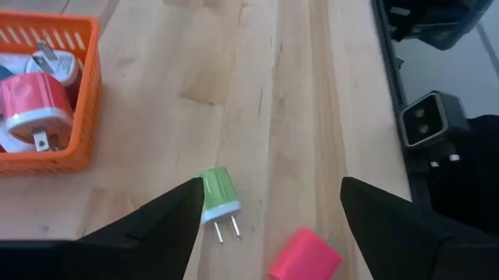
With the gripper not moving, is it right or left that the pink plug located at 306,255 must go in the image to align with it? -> left
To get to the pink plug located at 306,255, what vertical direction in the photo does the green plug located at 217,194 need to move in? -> down
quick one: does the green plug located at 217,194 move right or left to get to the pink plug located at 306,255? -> right
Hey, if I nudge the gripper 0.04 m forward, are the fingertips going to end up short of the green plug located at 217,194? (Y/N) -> Y
